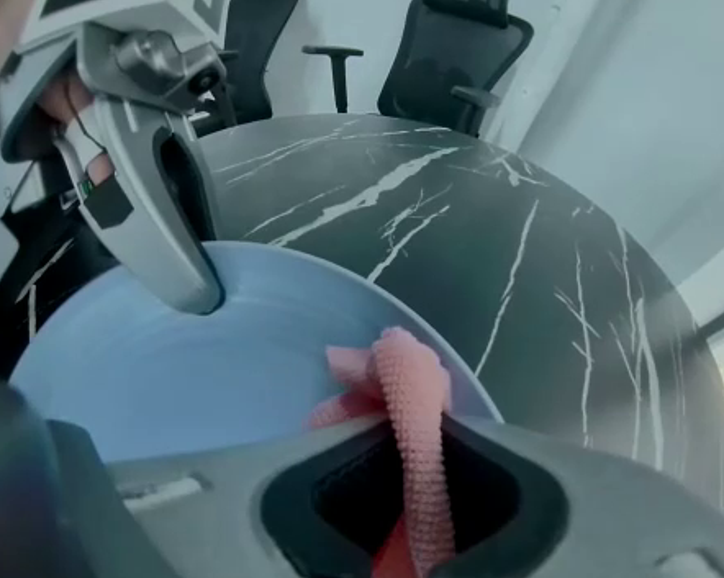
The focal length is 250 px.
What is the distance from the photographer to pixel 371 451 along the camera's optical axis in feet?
0.235

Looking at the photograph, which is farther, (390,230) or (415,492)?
(390,230)

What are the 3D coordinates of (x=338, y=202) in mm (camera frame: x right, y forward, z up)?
(-22, 205, 73)

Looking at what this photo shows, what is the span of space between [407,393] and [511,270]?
0.493 ft

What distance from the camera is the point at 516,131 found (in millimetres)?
623

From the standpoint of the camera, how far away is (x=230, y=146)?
0.252 m

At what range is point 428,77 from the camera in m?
0.765

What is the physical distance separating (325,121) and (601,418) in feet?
1.441

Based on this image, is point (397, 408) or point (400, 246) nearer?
point (397, 408)

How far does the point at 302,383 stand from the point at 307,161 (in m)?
0.215

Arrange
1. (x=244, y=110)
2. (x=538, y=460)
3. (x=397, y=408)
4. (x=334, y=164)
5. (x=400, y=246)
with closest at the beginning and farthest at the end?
(x=538, y=460), (x=397, y=408), (x=400, y=246), (x=334, y=164), (x=244, y=110)

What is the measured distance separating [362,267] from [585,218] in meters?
0.341

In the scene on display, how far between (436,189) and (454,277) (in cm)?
11.7

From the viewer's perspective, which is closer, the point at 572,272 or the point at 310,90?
the point at 572,272

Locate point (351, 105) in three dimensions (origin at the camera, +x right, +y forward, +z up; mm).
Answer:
(-93, 1078, 905)

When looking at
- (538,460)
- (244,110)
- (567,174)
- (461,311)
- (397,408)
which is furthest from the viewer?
(244,110)

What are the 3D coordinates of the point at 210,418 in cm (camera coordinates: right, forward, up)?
(-7.5, 10.7, -6.0)

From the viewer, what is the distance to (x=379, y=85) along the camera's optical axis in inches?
37.29

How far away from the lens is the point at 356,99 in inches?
41.05

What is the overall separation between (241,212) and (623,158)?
3.633ft

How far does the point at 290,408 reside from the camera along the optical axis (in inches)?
4.44

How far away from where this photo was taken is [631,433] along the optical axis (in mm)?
97

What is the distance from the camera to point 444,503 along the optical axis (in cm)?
6.4
